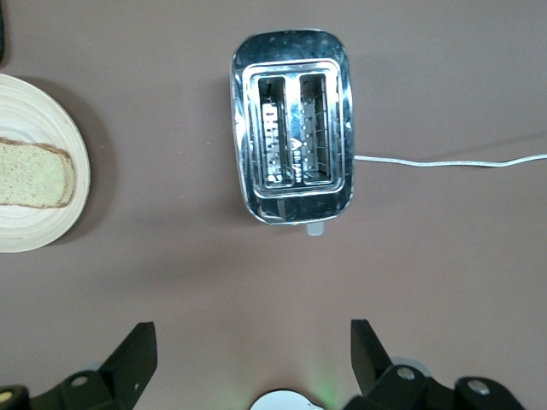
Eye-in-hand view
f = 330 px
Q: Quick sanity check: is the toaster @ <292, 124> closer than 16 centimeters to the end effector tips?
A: Nope
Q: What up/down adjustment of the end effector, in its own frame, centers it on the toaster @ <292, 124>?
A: 13.4 centimeters up
